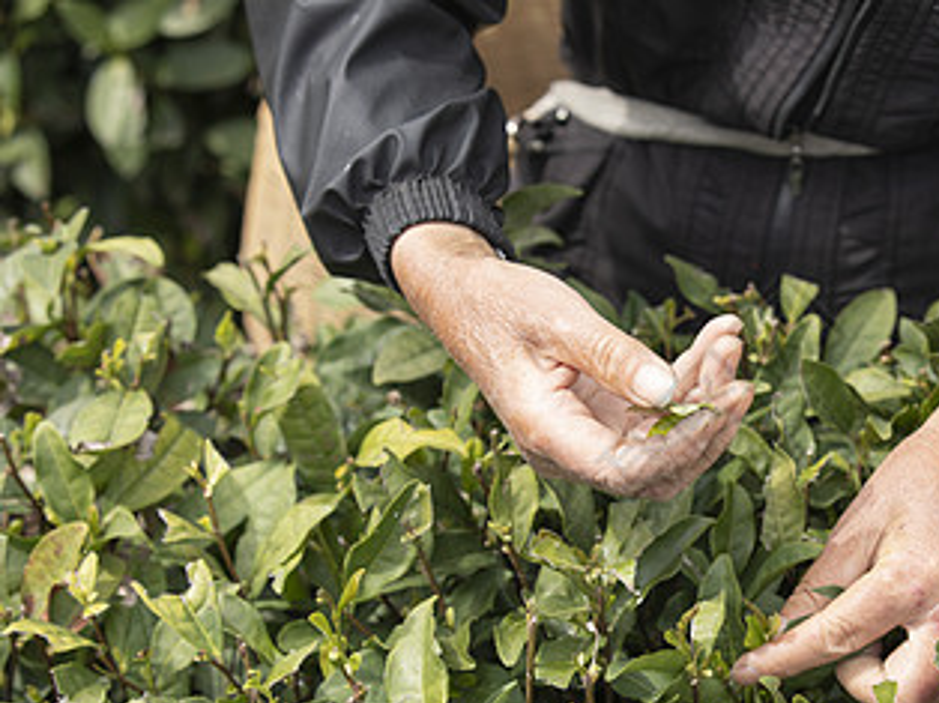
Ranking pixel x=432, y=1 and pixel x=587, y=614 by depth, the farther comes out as pixel x=432, y=1.
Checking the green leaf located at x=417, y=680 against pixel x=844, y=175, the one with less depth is the green leaf located at x=417, y=680.
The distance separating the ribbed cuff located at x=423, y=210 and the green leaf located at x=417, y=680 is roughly 1.0 ft.
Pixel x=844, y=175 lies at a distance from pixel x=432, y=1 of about 1.1 ft.
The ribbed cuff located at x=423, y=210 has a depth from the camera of 4.4 ft.
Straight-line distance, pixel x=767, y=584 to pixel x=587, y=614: 0.4 ft.
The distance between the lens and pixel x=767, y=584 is 4.2 ft.
